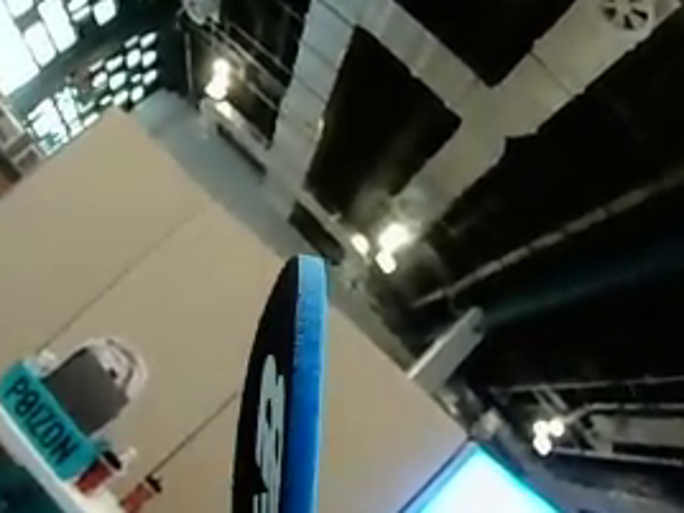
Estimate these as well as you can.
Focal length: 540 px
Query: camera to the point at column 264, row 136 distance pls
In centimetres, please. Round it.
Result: around 842 centimetres
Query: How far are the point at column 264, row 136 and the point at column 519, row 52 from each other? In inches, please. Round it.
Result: around 184 inches
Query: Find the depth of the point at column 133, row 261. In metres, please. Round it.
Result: around 2.30 metres
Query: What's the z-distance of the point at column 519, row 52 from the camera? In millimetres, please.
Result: around 4782 millimetres
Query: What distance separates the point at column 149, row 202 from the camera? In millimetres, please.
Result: around 2427 millimetres
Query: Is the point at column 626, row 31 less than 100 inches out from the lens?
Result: no
